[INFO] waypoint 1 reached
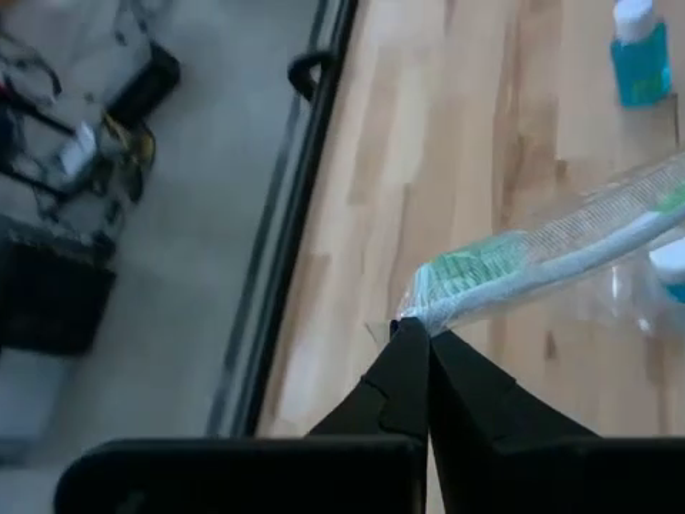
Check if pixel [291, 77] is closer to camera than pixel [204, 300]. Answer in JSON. {"value": true}
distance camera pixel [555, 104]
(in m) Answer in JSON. {"value_m": 0.4}
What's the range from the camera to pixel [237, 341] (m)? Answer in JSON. {"value_m": 1.8}
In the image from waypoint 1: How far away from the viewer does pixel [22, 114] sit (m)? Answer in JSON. {"value_m": 3.2}
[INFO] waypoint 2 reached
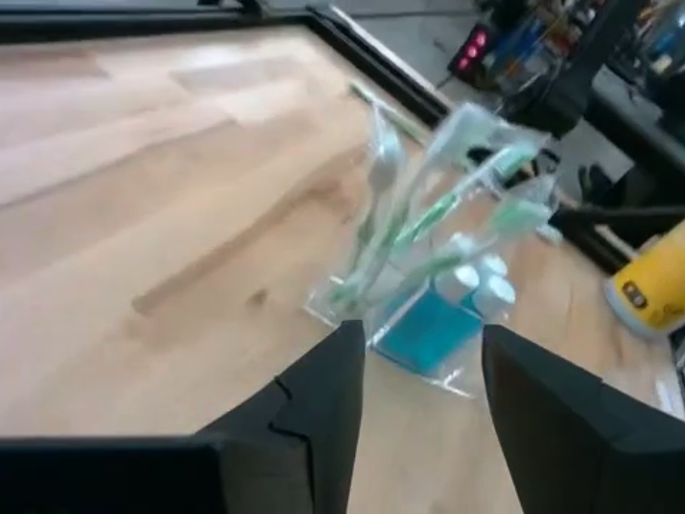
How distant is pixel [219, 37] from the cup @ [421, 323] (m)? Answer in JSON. {"value_m": 0.4}
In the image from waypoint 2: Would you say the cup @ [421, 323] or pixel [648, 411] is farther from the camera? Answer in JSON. {"value": "cup @ [421, 323]"}
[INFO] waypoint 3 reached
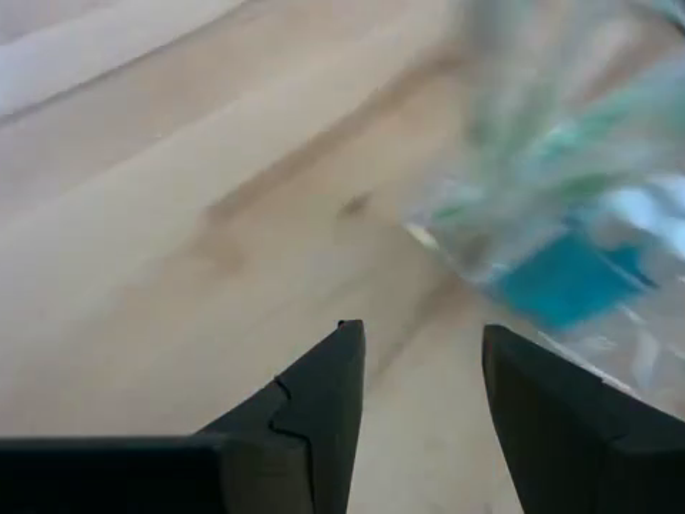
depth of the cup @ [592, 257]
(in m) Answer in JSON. {"value_m": 0.2}
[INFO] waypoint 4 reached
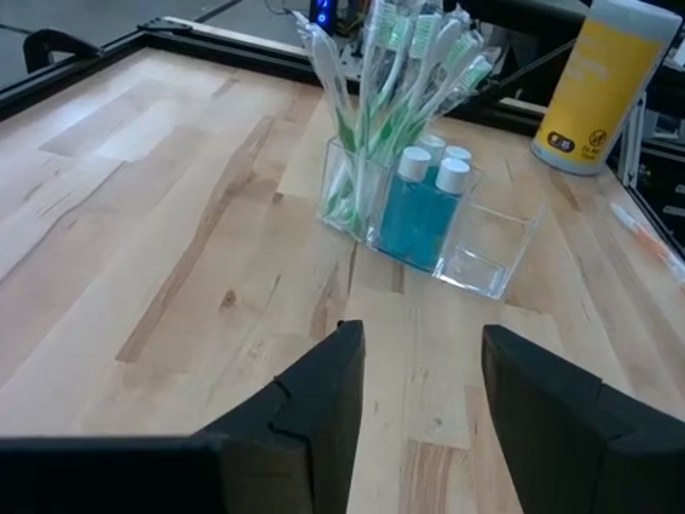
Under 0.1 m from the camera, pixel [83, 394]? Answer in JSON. {"value": false}
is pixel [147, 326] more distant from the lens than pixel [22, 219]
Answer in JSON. {"value": false}
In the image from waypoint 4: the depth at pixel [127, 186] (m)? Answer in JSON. {"value_m": 0.4}
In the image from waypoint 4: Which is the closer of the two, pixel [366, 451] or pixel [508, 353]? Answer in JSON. {"value": "pixel [508, 353]"}
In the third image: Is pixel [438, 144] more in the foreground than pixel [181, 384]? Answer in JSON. {"value": false}
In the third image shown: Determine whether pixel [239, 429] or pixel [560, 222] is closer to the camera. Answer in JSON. {"value": "pixel [239, 429]"}
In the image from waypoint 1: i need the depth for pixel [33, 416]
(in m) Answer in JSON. {"value_m": 2.6}
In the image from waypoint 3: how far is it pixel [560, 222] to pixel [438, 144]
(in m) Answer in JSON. {"value_m": 0.1}
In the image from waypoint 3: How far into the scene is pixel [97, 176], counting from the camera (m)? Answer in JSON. {"value_m": 0.2}
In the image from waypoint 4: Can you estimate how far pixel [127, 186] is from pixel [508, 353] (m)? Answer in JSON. {"value_m": 0.3}
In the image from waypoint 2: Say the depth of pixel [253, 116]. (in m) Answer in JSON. {"value_m": 0.4}
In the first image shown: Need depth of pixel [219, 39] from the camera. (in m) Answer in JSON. {"value_m": 3.0}
